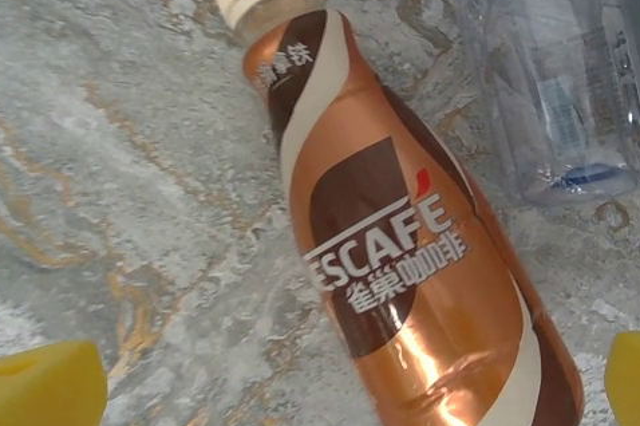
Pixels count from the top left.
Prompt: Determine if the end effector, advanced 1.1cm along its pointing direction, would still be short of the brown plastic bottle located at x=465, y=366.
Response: Yes

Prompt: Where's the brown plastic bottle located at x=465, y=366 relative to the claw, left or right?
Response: From what I can see, right.

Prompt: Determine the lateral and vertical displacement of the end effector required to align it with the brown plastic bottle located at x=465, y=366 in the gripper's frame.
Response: Move the gripper 2.8cm right and 2.9cm down.

